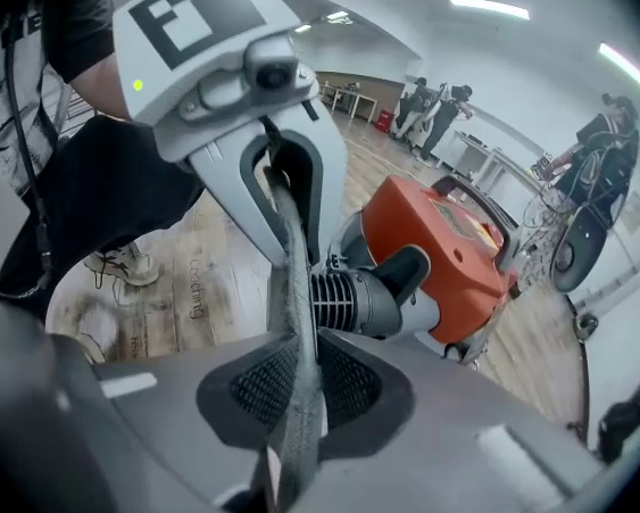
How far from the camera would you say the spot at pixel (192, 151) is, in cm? ~7.9cm
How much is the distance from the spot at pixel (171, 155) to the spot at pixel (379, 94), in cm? ~605.0cm
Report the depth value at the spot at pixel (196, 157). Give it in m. ~0.080m
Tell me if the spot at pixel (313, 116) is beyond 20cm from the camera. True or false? False
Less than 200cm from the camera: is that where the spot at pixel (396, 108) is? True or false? False
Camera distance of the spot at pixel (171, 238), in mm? ~516mm
